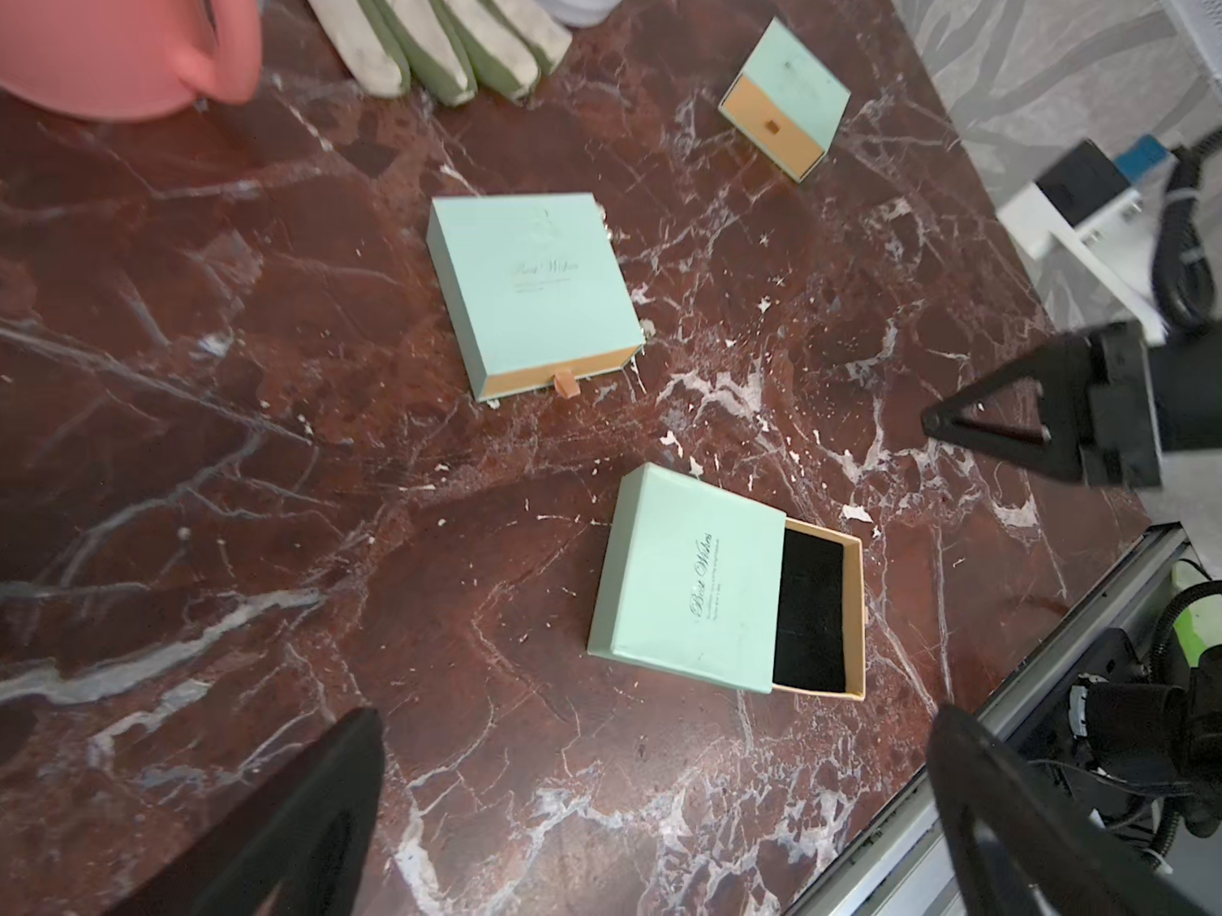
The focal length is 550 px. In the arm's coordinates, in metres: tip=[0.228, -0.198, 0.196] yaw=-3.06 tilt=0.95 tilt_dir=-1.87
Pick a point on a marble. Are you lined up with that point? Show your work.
Marble: at (255, 535)
Where the gripper would land if it went straight down: (468, 691)
Offset right in the image ≈ -0.095 m
Offset up in the image ≈ 0.058 m
Image right, in the arm's axes = (cos(yaw), sin(yaw)) = (cos(-3.06), sin(-3.06)) = (-0.997, -0.082)
Image up, in the arm's axes = (-sin(yaw), cos(yaw)) = (0.082, -0.997)
Move = offset right · image right + offset up · image up = -0.095 · (-0.997, -0.082) + 0.058 · (0.082, -0.997) = (0.099, -0.050) m
New position = tip + move = (0.228, -0.198) + (0.099, -0.050) = (0.327, -0.248) m
Length of the move = √(0.099² + (-0.050)²) = 0.111 m
Lined up (within 0.02 m)? 0.111 ≥ 0.02, so no
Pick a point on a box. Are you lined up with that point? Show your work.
Box: at (731, 589)
Where the gripper would land if it went straight down: (468, 691)
Offset right in the image ≈ 0.122 m
Offset up in the image ≈ 0.044 m
Image right, in the arm's axes = (cos(yaw), sin(yaw)) = (cos(-3.06), sin(-3.06)) = (-0.997, -0.082)
Image up, in the arm's axes = (-sin(yaw), cos(yaw)) = (0.082, -0.997)
Move = offset right · image right + offset up · image up = 0.122 · (-0.997, -0.082) + 0.044 · (0.082, -0.997) = (-0.118, -0.054) m
New position = tip + move = (0.228, -0.198) + (-0.118, -0.054) = (0.110, -0.252) m
Length of the move = √((-0.118)² + (-0.054)²) = 0.130 m
Lined up (within 0.02 m)? 0.130 ≥ 0.02, so no
